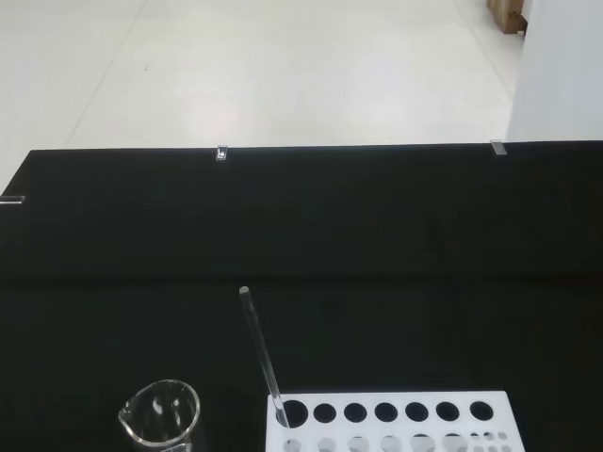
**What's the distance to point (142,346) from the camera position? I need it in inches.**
27.8 inches

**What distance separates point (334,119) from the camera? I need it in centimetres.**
268.8 centimetres

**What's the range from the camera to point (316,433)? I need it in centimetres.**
52.2 centimetres

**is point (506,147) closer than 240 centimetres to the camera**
yes

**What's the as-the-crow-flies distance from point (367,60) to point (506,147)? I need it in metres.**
2.253 metres

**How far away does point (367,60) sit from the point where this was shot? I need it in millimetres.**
3171 millimetres

